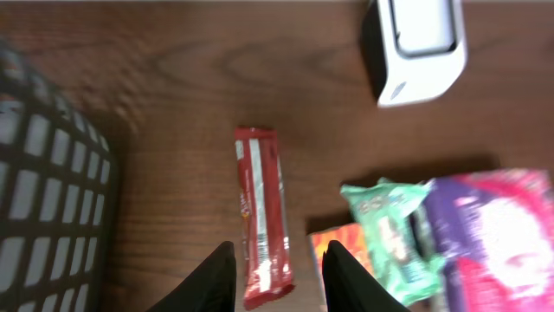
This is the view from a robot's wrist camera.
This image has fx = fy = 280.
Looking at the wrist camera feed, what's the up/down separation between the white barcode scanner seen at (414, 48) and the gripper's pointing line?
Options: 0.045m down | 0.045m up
0.045m up
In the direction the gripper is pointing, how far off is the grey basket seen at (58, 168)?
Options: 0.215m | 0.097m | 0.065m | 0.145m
0.097m
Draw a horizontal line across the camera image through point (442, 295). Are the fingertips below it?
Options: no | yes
no
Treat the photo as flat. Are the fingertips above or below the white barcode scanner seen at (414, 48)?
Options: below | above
below
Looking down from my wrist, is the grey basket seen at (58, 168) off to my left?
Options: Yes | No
Yes
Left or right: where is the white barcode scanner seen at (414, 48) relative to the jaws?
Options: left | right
right
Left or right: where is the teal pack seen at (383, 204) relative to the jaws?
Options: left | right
right
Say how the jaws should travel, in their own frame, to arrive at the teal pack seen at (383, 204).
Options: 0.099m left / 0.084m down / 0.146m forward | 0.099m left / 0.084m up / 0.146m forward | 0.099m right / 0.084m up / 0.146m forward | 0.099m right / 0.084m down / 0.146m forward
0.099m right / 0.084m down / 0.146m forward
